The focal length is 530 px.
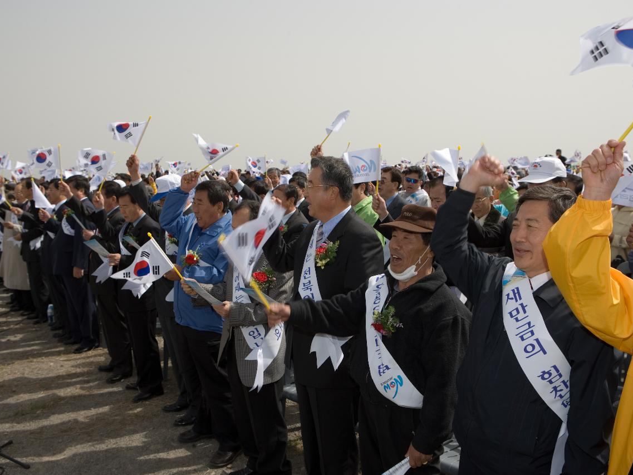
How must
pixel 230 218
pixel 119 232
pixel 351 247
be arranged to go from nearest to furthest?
pixel 351 247
pixel 230 218
pixel 119 232

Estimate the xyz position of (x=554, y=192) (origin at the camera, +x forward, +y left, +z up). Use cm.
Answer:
(244, -109, 21)

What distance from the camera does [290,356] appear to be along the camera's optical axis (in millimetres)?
4900

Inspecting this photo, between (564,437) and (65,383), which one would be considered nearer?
(564,437)

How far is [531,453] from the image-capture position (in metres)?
2.33

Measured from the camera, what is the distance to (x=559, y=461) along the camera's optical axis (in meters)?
2.33

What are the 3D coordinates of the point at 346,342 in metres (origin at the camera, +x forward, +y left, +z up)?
(3.72, -0.21, -0.73)

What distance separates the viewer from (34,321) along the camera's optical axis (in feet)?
34.1

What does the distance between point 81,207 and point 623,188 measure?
681 cm

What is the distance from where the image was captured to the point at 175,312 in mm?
5004

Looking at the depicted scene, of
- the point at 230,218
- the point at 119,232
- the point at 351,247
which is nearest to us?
the point at 351,247

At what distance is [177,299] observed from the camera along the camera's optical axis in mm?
5023

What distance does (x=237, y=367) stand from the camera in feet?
14.2

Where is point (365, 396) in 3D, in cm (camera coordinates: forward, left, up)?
(318, -29, -95)

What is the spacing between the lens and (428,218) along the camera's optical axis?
3162 mm

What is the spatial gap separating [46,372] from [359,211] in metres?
5.13

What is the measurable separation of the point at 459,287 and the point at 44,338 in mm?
8683

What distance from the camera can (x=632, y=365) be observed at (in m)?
2.09

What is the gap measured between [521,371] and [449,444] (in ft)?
6.18

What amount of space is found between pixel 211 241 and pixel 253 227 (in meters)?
2.05

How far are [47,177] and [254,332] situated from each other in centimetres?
1033

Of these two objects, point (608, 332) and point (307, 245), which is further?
point (307, 245)

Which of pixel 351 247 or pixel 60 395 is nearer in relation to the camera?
pixel 351 247
